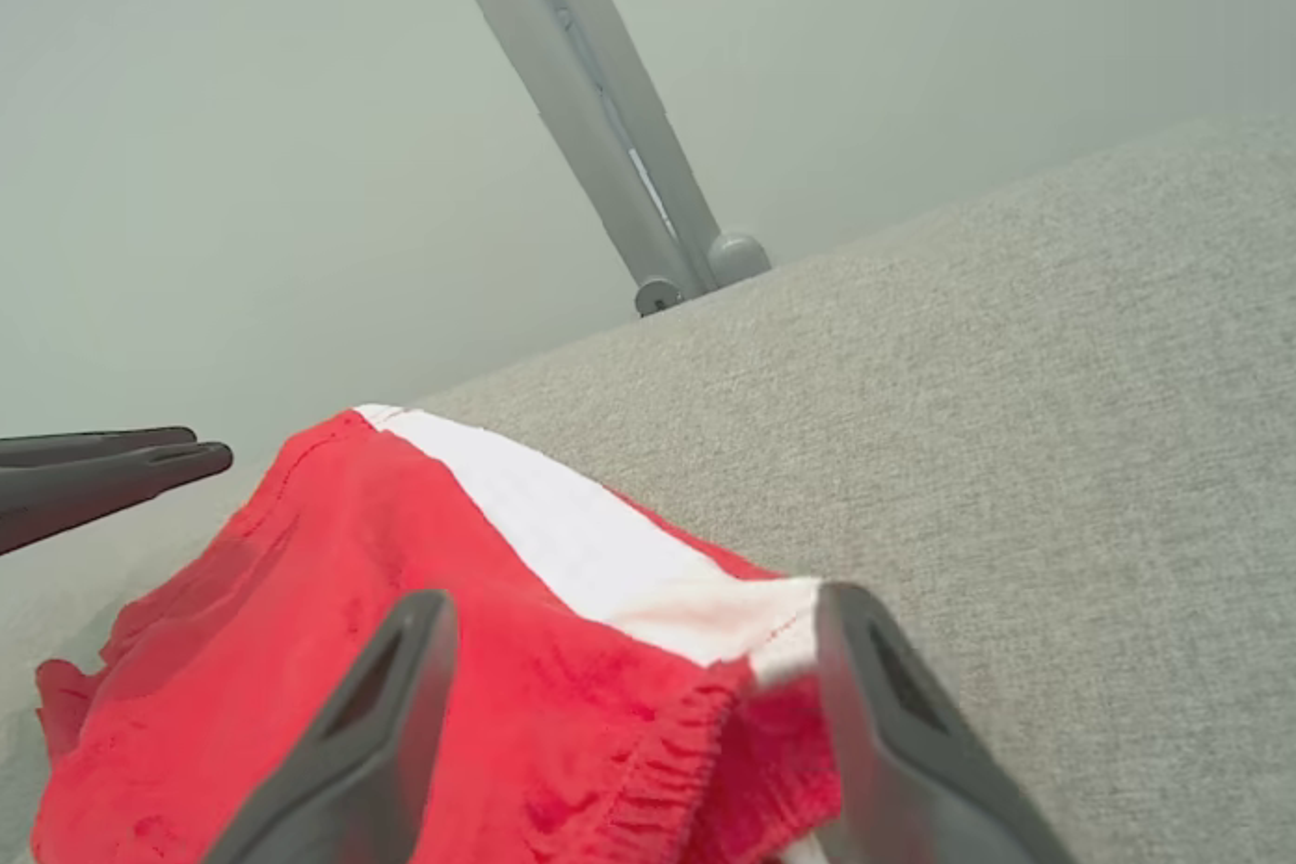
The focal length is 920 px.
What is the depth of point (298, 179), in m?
0.60
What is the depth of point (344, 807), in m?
0.08
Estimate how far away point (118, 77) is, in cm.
56.4
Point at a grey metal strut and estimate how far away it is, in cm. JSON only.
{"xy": [603, 117], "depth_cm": 55.1}
